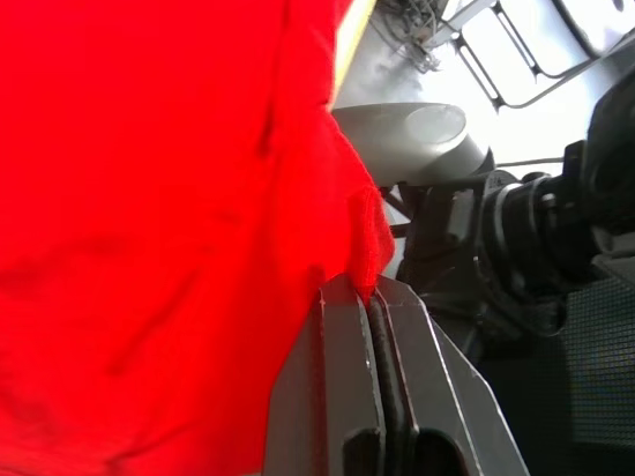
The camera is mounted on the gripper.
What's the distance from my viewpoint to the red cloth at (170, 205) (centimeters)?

15.9

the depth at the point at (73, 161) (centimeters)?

14.3

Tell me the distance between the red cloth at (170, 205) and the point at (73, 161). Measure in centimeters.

3.3

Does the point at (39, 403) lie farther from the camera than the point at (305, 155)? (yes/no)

No

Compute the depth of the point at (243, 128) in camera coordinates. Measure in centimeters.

17.2

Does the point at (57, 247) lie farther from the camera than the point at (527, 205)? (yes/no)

No

